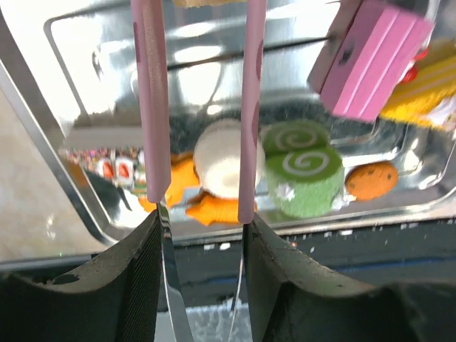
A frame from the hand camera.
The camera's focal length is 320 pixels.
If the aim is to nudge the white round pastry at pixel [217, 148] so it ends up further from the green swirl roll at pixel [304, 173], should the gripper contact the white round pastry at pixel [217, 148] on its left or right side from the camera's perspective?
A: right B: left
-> A
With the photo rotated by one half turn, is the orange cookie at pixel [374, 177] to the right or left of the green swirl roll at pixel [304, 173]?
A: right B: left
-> B
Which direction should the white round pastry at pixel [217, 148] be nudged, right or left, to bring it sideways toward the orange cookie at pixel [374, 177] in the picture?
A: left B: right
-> B
